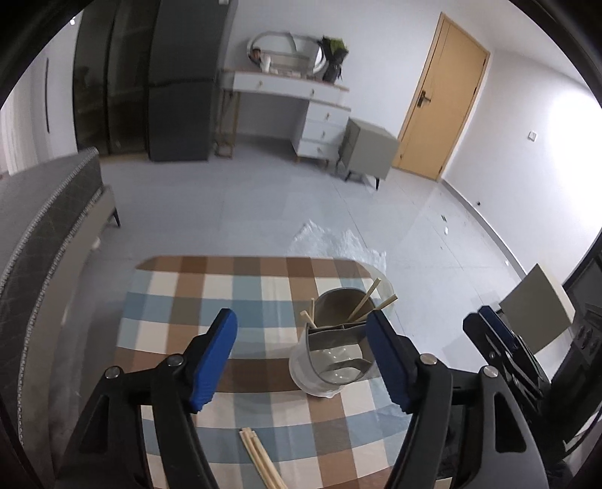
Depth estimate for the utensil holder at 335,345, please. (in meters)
Around 0.325m.

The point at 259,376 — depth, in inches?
Somewhere near 14.2in.

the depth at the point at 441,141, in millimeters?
Depth: 2242mm.

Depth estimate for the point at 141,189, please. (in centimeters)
Estimated at 118.1cm.

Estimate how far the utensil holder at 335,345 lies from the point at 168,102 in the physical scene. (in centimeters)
I'd say 170.4cm.

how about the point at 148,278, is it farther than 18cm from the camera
Yep

